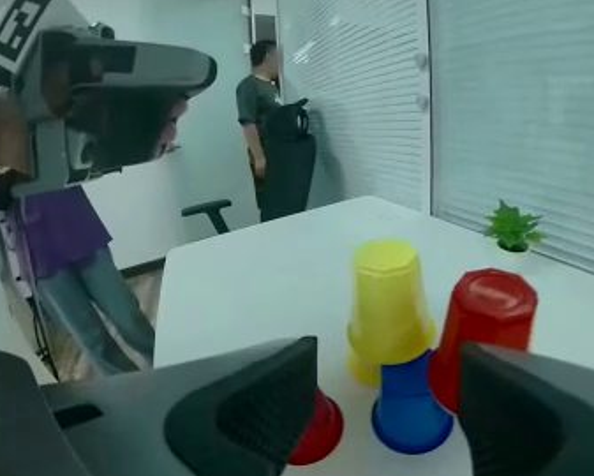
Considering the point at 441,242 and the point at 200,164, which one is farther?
the point at 200,164

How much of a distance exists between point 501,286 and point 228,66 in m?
2.506

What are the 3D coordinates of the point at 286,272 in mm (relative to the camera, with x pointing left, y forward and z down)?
(19, 487, 61)

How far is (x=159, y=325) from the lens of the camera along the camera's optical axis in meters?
0.411

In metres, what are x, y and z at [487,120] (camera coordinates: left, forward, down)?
(-0.349, 0.389, -0.226)

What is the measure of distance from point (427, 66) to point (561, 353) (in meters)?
0.588

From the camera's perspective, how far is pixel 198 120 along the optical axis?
2127 millimetres

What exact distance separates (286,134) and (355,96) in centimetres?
43.7

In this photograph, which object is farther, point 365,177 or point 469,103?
point 365,177

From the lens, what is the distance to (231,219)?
2.448 metres

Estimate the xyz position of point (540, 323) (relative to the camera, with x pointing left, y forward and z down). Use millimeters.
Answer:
(-283, 229, 114)

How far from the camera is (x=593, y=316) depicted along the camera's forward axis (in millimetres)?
196

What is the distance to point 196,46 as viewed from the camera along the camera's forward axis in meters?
1.933

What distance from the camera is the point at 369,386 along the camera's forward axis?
0.801 feet

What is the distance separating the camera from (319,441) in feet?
0.620

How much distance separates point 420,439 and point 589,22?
1.845 ft

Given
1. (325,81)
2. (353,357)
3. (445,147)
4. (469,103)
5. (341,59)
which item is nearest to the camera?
(353,357)

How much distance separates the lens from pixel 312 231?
2.077ft

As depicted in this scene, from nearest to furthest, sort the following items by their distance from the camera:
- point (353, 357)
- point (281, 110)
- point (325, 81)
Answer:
point (353, 357) → point (325, 81) → point (281, 110)

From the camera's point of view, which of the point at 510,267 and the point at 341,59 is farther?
the point at 341,59

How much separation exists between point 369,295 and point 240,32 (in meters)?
2.559

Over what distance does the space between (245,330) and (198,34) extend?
2.453m

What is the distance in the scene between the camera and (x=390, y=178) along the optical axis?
2.413 feet
